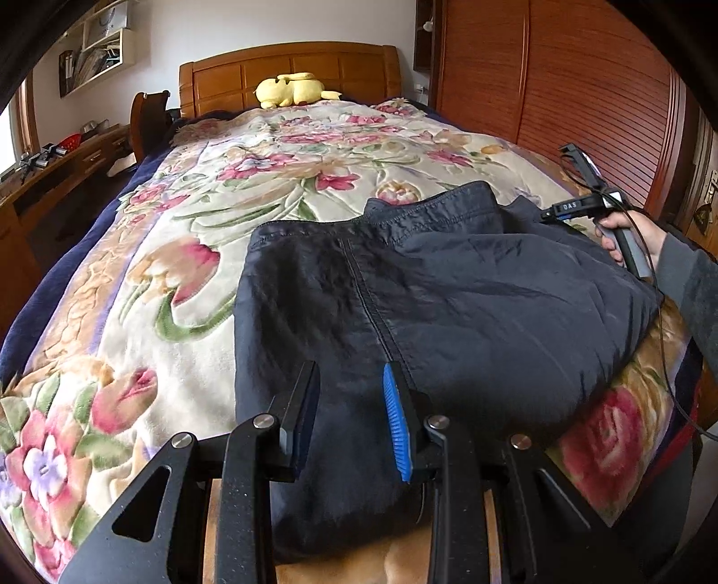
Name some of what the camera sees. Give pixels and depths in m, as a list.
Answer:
- wooden headboard [287,68]: 1.214 m
- yellow plush toy [292,89]: 1.147 m

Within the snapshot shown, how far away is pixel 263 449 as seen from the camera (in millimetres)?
69

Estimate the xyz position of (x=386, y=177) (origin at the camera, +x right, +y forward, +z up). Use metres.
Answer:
(0.068, 0.528, 0.257)

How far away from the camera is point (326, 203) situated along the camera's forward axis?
442 mm

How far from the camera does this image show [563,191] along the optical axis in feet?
1.723

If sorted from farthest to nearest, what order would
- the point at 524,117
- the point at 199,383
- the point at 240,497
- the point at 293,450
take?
the point at 524,117, the point at 199,383, the point at 293,450, the point at 240,497

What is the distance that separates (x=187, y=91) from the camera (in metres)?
1.106

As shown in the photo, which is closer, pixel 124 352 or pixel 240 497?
pixel 240 497

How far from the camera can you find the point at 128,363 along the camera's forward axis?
8.22 inches

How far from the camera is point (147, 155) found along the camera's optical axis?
819 mm

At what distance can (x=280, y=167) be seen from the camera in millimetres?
577

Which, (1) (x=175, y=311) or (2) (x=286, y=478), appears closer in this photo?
(2) (x=286, y=478)

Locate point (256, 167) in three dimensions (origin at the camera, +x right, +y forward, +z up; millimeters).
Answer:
(-233, 588, 327)

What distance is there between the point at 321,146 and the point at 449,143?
1.376 ft

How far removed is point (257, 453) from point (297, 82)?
5.436ft

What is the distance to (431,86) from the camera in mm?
1238

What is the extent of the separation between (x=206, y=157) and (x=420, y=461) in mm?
1003

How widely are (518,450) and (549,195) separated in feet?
2.307
